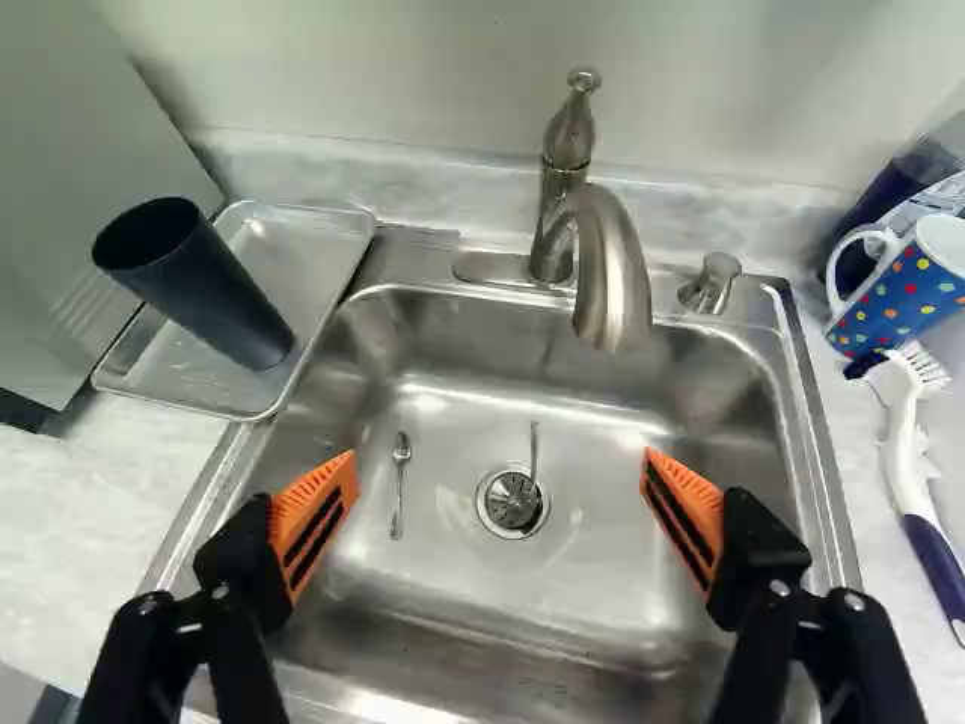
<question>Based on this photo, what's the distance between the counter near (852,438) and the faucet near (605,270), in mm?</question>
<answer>362 millimeters</answer>
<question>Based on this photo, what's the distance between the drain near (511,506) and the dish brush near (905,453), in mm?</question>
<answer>449 millimeters</answer>
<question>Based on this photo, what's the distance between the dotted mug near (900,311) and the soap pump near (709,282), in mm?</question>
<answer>173 millimeters</answer>
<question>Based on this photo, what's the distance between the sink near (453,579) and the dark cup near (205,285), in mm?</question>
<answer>457 millimeters</answer>
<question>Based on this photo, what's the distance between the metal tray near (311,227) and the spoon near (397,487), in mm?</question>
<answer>415 millimeters</answer>
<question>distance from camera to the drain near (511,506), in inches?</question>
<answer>21.8 inches</answer>
